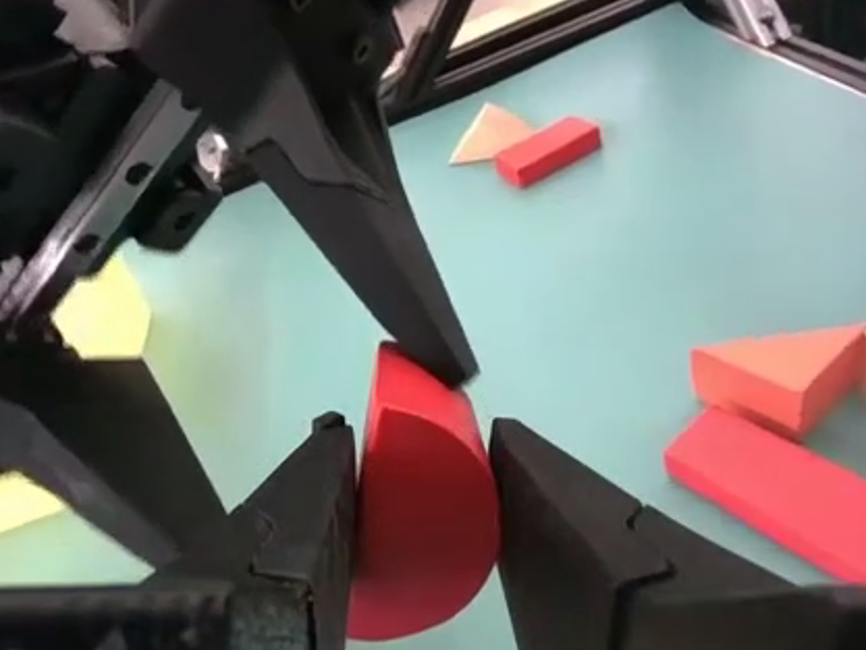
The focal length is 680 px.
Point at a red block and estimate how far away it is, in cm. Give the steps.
Location: (850, 528)
Opposite edges: (812, 563), (855, 475)
Span in the image = sqrt((855 - 812)^2 + (563 - 475)^2) = 98 px
Physical span: about 3.2 cm
Distance = focal length * physical span / span in the image = 680 * 3.2 / 98 = 22.2 cm
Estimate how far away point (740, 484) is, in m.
0.225
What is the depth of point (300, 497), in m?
0.076
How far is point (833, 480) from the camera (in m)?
0.214
